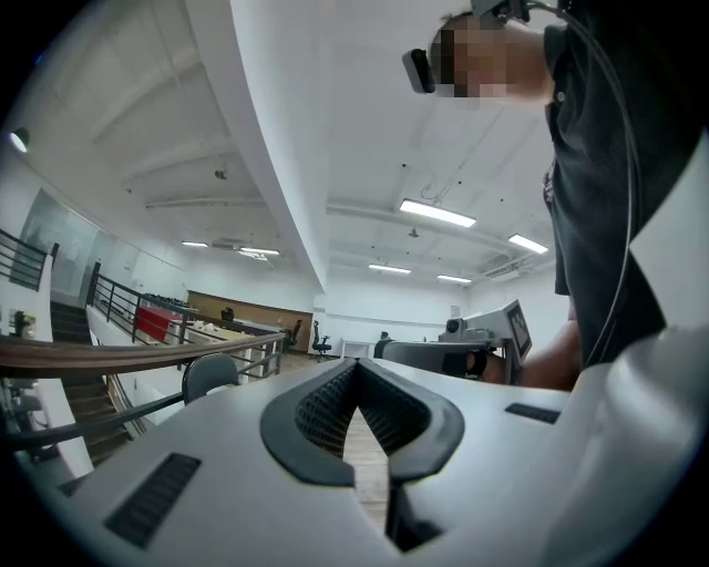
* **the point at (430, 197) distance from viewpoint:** 9ft.
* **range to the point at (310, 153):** 5ft.
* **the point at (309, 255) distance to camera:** 8ft.
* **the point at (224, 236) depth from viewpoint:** 15ft.
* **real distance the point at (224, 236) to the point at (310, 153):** 15ft.
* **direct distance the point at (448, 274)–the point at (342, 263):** 11ft.
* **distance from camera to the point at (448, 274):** 16ft.
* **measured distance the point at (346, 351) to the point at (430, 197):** 17ft.
